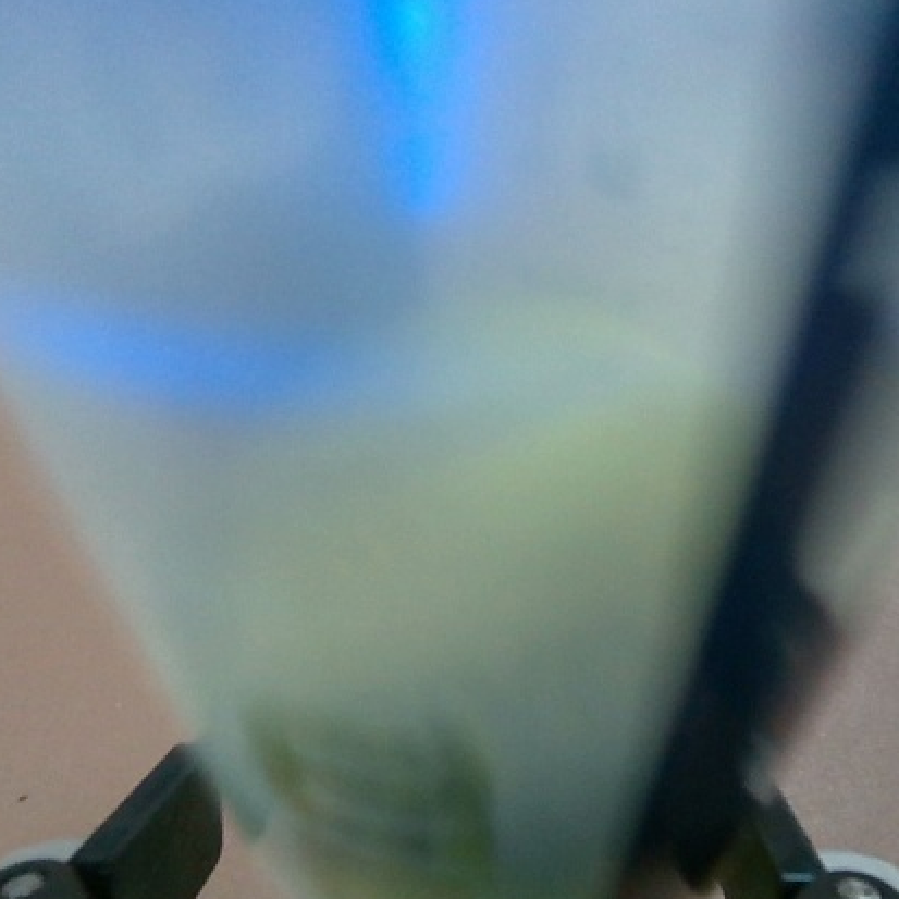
The gripper is lined up with the tube located at (x=451, y=499) once it moves 12mm to the left and 49mm up.
The gripper's remaining advance to be level with the tube located at (x=451, y=499) is 101mm.
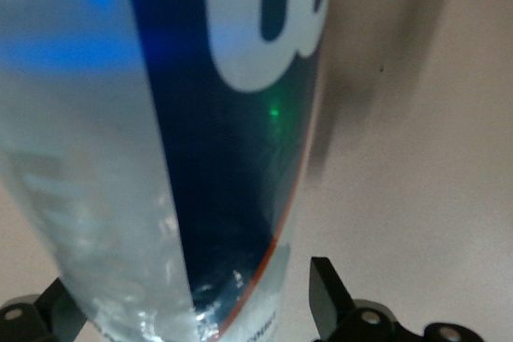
The gripper is lined up with the blue label located at (x=187, y=129) once it moves 1mm to the left and 71mm up.
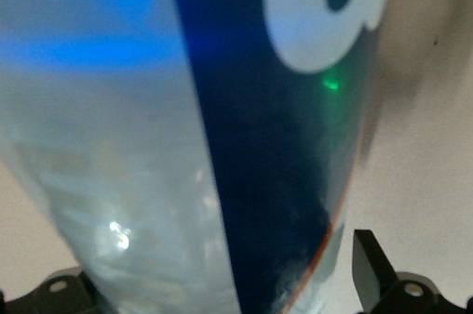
The gripper is lined up with the blue tube located at (x=204, y=100) once it moves 10mm to the left and 71mm up.
